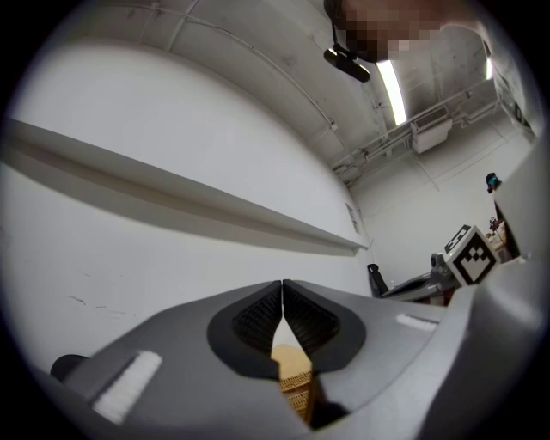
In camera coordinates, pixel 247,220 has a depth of 753 millimeters.
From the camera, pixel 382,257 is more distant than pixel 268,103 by 746 millimeters.
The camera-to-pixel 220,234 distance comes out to 606 millimeters.
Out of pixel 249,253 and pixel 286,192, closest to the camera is pixel 249,253.
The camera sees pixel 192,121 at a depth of 515 millimeters.
